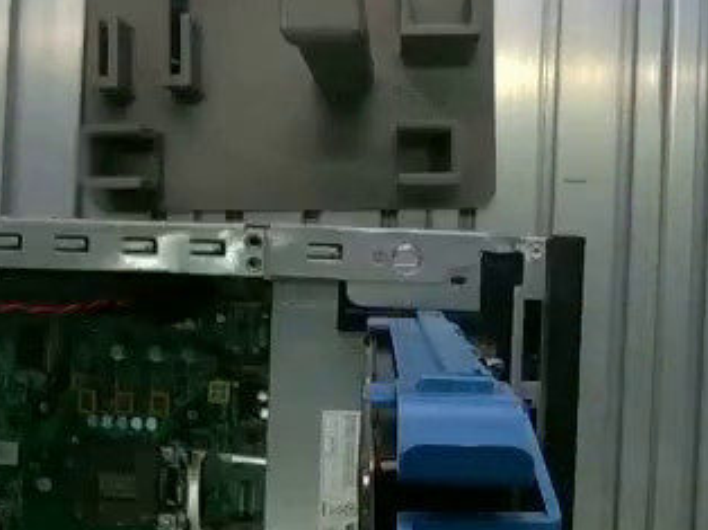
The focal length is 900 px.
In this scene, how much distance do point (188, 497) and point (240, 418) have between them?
48 millimetres

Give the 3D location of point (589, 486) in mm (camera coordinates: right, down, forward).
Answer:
(121, 113, 458)

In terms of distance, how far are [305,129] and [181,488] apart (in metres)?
0.19

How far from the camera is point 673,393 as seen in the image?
45.5 centimetres

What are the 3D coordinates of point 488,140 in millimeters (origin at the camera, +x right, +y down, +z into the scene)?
(69, -64, 454)

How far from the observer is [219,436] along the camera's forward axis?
1.469ft

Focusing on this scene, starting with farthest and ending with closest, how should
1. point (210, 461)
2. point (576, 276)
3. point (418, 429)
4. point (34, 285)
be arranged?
1. point (210, 461)
2. point (34, 285)
3. point (576, 276)
4. point (418, 429)

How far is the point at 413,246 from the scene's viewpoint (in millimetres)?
288

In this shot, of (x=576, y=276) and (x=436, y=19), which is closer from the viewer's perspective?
(x=576, y=276)

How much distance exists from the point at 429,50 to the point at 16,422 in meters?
0.28

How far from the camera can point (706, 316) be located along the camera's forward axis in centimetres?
45.3

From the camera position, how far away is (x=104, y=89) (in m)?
0.45

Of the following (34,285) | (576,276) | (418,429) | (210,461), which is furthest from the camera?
(210,461)

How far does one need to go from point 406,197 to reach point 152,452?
180 mm

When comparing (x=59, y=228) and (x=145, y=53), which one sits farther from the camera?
(x=145, y=53)

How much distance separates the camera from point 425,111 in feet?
1.49

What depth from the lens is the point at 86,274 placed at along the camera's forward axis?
0.31m

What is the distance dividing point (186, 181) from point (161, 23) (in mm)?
82

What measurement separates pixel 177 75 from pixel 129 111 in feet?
0.13

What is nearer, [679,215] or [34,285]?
[34,285]

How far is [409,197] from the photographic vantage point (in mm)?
456

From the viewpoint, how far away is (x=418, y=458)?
0.375 feet

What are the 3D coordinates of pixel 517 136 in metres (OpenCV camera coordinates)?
(0.084, -0.066, 0.457)
